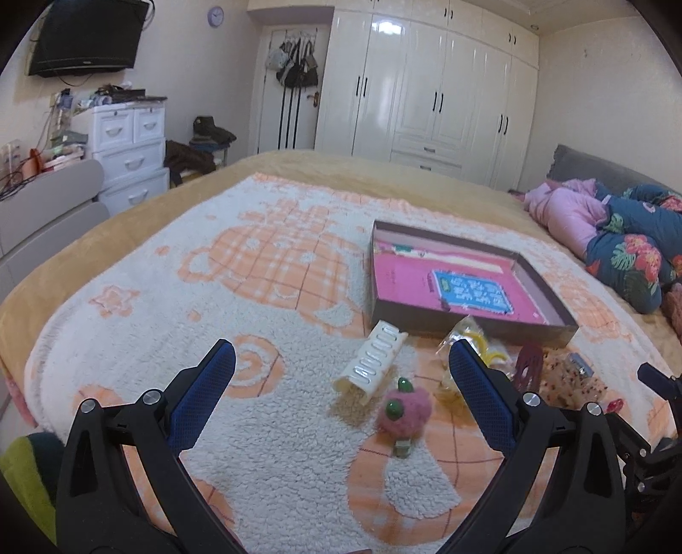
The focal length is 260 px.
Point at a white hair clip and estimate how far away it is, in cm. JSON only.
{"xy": [375, 358], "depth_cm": 18.1}
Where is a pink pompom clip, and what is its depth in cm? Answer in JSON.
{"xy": [404, 411], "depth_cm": 15.0}
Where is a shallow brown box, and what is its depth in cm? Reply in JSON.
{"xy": [490, 327], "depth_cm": 24.6}
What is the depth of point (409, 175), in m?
1.23
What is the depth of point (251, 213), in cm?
46.8
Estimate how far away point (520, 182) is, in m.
2.40
